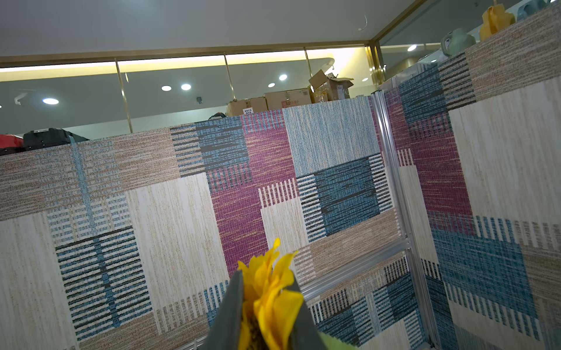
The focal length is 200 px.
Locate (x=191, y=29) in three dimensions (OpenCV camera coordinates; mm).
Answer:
(-702, -1170, 1731)

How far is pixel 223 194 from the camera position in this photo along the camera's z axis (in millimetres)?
572

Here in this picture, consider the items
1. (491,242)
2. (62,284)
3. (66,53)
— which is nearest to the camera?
(62,284)

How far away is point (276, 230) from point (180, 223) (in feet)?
0.93

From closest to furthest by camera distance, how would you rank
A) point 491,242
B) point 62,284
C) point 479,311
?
point 62,284 → point 491,242 → point 479,311

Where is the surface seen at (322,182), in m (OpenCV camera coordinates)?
(0.177, 0.039, 0.684)

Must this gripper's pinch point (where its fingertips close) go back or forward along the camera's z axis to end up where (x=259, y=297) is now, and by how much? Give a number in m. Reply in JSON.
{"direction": "back", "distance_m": 0.018}

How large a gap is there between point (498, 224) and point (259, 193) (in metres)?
0.67

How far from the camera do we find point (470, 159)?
0.56 m

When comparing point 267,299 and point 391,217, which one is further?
point 391,217

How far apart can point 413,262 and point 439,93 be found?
610mm

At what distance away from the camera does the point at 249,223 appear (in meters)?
0.59

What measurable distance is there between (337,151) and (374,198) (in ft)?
0.79

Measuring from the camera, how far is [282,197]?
2.072 ft

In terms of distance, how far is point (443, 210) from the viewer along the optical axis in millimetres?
658

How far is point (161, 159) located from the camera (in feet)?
1.73

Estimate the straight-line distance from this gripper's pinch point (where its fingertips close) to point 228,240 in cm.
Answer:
51.4

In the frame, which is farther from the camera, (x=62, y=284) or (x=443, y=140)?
(x=443, y=140)

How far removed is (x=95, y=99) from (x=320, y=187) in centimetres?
216.6

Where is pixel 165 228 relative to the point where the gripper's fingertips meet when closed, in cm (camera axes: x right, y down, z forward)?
(-28.1, 9.4, 42.6)

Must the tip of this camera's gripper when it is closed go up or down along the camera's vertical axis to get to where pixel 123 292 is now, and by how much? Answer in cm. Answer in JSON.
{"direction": "down", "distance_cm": 23.4}

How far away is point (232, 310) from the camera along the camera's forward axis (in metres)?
0.06

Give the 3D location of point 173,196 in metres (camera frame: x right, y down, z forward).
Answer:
(-0.265, 0.067, 0.530)

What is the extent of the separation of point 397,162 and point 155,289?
89.8 centimetres

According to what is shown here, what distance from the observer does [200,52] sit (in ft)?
6.58

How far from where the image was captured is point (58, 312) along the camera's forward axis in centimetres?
44.3
